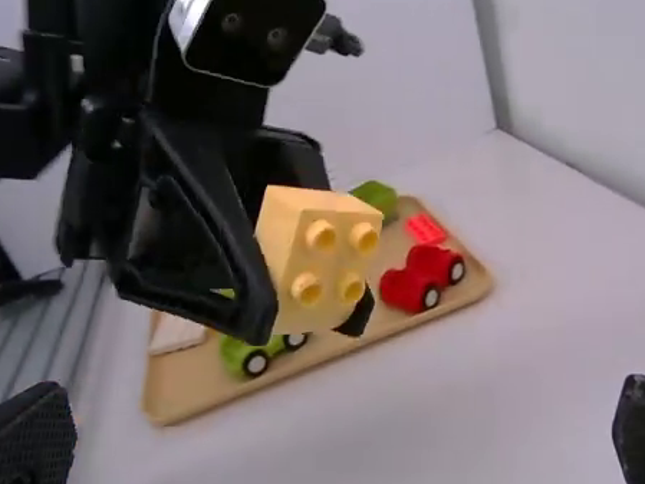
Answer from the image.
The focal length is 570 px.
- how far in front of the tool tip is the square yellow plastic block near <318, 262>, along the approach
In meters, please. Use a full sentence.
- The forward offset of the square yellow plastic block near <318, 262> from the gripper's fingertips along the gripper's axis is 0.069 m.
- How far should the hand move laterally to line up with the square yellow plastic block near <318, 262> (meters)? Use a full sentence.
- The left/right gap between the gripper fingers and the square yellow plastic block near <318, 262> measures 0.007 m left.
